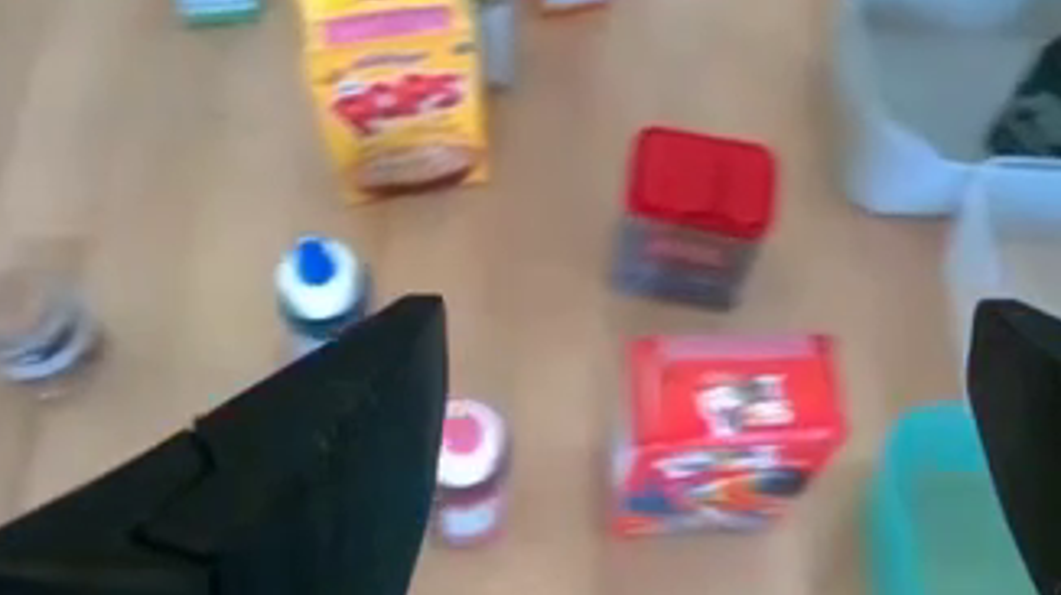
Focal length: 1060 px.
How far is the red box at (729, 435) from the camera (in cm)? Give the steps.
Actual span ≈ 7.6 cm
Edge pixels: (626, 435), (844, 435)
Span in the image = 844 - 626 = 218 px
Distance = focal length × actual span / span in the image = 1060 × 7.6 / 218 = 37.0 cm
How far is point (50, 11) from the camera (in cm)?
57.6
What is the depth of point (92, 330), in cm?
46.5
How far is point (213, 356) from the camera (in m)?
0.48
